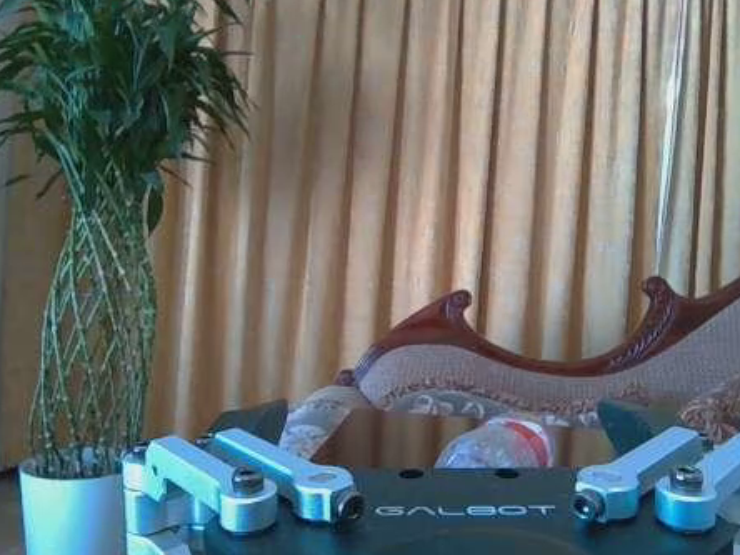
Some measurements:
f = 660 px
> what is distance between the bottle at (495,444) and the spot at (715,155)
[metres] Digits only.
2.230
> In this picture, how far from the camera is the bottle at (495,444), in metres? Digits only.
0.459
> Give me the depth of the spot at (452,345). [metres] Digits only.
1.858
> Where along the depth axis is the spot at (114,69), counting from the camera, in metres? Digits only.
1.743
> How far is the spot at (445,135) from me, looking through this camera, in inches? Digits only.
94.5
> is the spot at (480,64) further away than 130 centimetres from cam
yes
